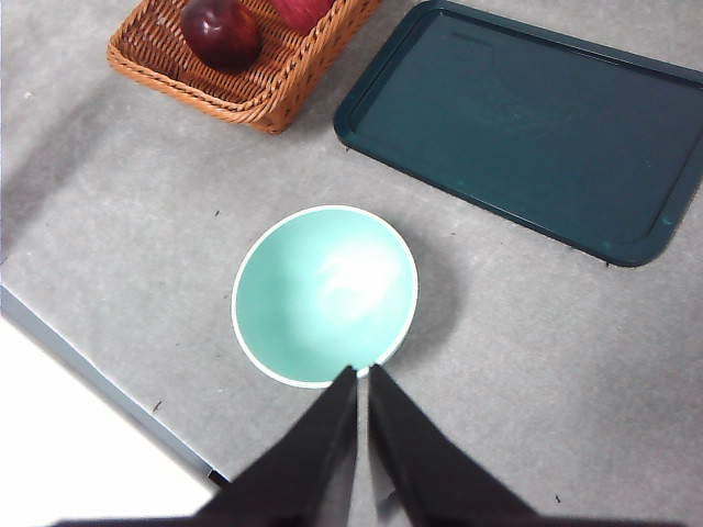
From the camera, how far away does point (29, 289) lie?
0.43 metres

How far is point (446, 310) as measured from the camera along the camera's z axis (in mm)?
343

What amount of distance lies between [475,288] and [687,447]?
0.495ft

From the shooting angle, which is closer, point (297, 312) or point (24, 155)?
point (297, 312)

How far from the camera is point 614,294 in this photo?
0.32m

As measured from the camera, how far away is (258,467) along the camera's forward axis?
0.08 m

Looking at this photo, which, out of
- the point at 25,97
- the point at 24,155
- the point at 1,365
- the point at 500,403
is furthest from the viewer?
the point at 25,97

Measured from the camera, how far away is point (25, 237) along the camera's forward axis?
0.46 m

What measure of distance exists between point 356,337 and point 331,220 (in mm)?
83

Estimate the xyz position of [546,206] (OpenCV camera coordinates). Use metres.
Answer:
(0.131, -0.039, 0.350)

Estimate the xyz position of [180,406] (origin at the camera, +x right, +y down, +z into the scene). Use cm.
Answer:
(-13.0, 10.5, 36.0)

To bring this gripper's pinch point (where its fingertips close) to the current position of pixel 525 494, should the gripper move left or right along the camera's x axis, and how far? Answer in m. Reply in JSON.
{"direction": "right", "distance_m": 0.095}

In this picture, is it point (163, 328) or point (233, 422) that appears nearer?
point (233, 422)

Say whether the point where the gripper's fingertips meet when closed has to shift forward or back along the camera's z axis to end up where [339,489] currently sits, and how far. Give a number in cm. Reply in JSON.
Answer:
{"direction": "back", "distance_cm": 3.2}

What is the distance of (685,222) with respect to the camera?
1.080 feet

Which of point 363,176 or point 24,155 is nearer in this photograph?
point 363,176

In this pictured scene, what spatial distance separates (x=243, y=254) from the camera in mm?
399

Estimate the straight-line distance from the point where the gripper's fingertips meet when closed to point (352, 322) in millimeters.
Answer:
231

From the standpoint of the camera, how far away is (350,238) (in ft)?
1.14

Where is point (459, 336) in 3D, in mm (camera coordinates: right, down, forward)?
(67, 50, 334)

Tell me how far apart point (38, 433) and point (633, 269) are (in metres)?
0.44

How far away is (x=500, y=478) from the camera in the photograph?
29.7 cm

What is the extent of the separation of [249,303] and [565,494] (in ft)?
0.73

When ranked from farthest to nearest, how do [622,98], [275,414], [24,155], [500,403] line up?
[24,155]
[622,98]
[275,414]
[500,403]

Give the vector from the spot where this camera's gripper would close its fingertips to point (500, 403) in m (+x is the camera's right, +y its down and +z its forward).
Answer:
(0.087, 0.059, 0.189)

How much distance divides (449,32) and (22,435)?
475 mm

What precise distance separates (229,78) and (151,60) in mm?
73
